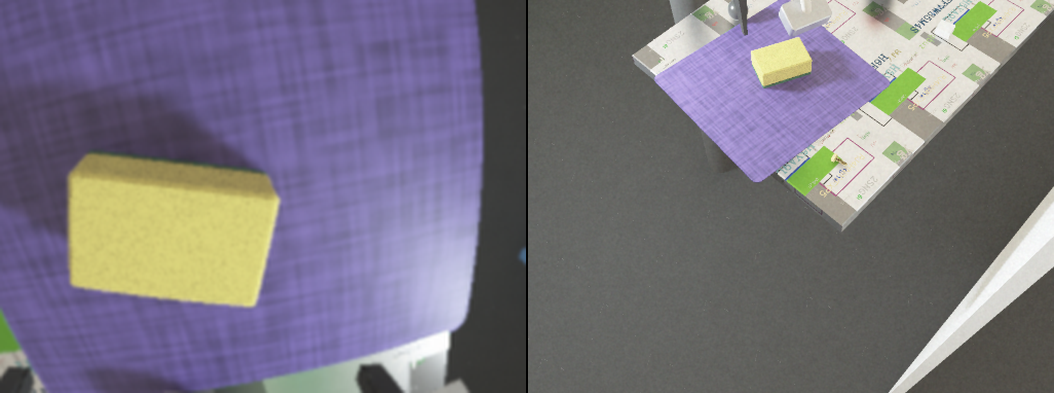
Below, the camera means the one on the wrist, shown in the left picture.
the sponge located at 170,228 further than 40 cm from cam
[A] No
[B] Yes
[A] No
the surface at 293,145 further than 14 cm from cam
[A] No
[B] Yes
[B] Yes
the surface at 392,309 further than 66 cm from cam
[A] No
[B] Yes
[A] No
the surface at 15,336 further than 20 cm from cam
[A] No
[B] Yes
[B] Yes
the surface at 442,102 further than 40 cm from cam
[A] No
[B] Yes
[A] No
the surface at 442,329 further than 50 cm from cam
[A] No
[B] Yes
[A] No
